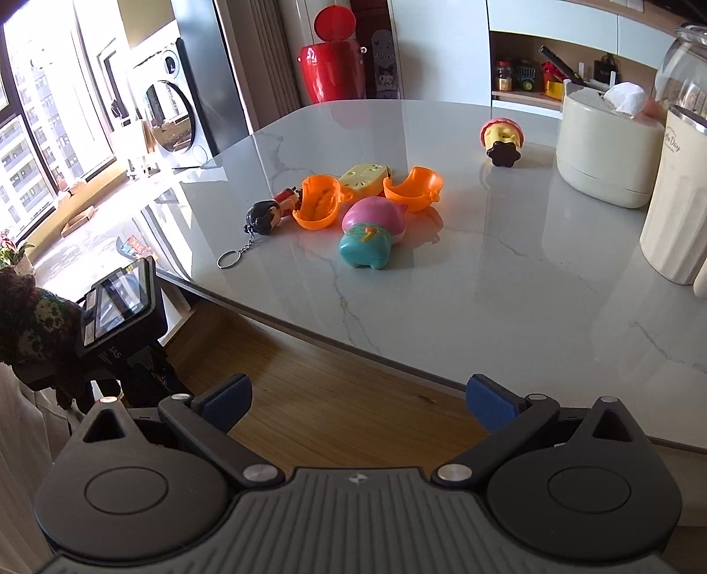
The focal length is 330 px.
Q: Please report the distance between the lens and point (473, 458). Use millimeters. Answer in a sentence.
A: Seen from the camera, point (473, 458) lies at a depth of 62 millimeters.
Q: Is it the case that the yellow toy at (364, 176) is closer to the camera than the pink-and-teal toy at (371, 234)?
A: no
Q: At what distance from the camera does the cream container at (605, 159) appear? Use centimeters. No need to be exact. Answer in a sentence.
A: The estimated depth of the cream container at (605, 159) from the camera is 23 centimeters.
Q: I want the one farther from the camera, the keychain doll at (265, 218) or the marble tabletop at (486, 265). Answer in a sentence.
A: Of the two, the keychain doll at (265, 218) and the marble tabletop at (486, 265), the farther is the keychain doll.
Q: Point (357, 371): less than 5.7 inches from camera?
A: no
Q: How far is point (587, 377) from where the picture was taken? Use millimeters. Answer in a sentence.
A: The distance between the lens and point (587, 377) is 156 millimeters.
